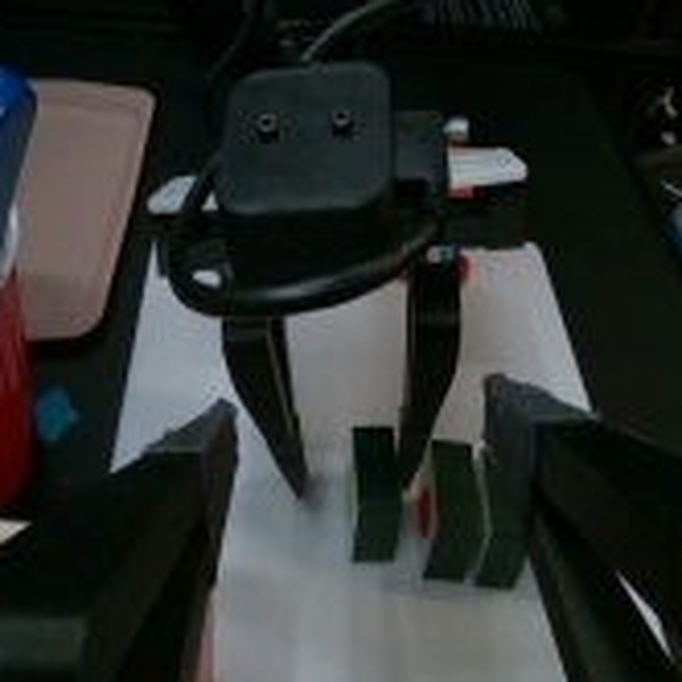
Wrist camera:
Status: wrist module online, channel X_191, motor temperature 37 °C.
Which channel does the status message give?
X_191

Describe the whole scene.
A black two-fingered gripper with a looped cable reaches down over a white surface, where some dark green blocks stand close together. A pinkish-beige tray and part of a red and blue object are on the left, and the lighting is dim. Dark gripper jaws also show at the lower left and right edges.

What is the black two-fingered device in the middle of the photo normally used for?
Gripping and picking up objects

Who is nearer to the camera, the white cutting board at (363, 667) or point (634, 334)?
The white cutting board at (363, 667)

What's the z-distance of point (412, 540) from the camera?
31.3 cm

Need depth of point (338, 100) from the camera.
19.0 cm

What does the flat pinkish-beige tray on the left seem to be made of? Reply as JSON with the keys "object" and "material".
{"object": "tray", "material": "plastic"}

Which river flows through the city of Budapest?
The Danube flows through Budapest.

